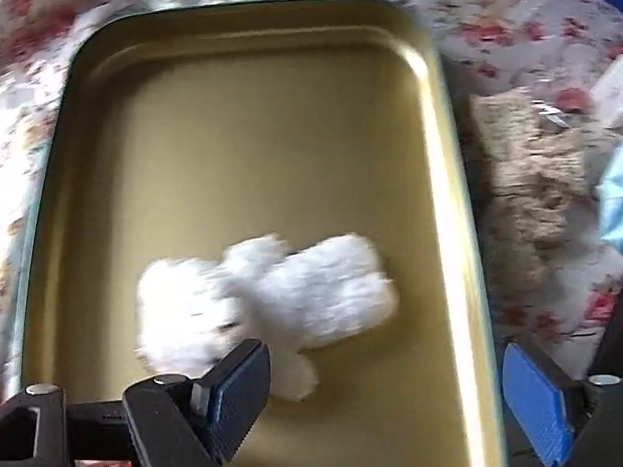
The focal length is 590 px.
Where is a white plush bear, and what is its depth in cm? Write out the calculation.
Location: (317, 297)
Endpoints: (137, 319), (388, 316)
Size in pixels = sqrt((388 - 137)^2 + (319 - 316)^2) = 251 px
Real size: about 10.8 cm
Depth = focal length * real size / size in pixels = 590 * 10.8 / 251 = 25.4 cm
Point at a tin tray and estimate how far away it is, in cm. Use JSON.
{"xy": [218, 126], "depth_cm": 29.7}
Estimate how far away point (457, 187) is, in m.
0.268
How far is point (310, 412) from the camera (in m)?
0.245
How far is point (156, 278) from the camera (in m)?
0.229
